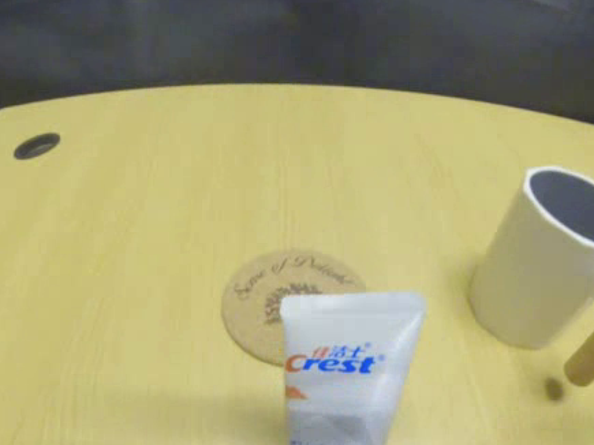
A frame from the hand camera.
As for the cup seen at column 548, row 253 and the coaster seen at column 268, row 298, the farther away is the coaster.
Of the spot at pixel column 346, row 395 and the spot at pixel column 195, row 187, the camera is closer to the spot at pixel column 346, row 395.
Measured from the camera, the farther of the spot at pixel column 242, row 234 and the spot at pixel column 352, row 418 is the spot at pixel column 242, row 234.
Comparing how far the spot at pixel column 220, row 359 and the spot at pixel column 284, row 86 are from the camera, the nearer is the spot at pixel column 220, row 359.
